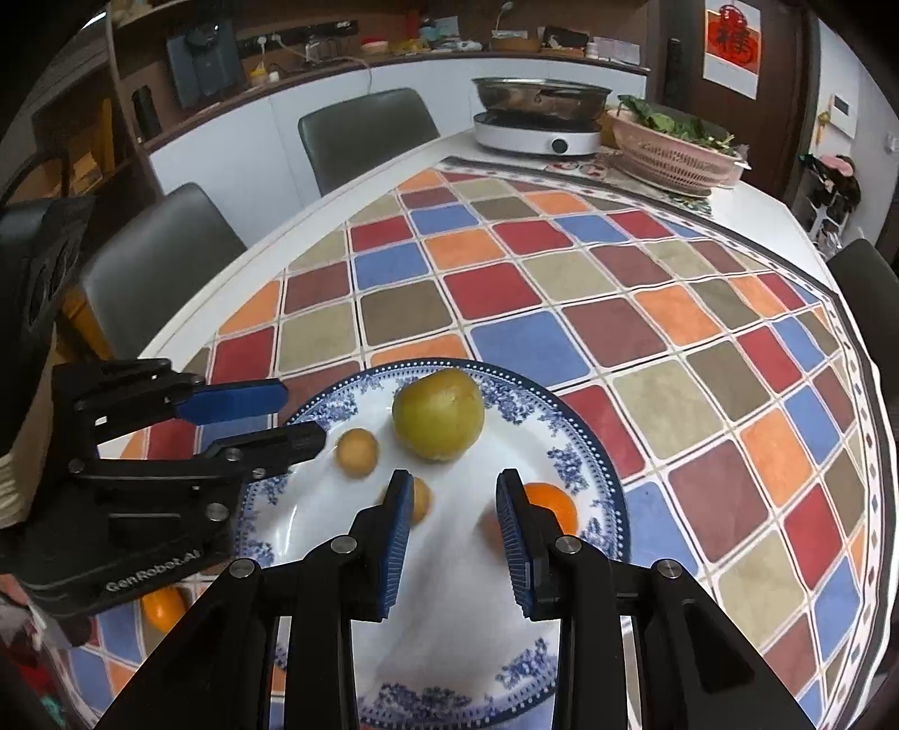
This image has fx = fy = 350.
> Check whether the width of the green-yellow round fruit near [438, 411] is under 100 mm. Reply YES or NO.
YES
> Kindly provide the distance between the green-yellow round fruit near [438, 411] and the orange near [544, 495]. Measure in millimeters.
65 mm
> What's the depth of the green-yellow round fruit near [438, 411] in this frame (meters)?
0.169 m
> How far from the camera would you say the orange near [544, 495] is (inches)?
5.9 in
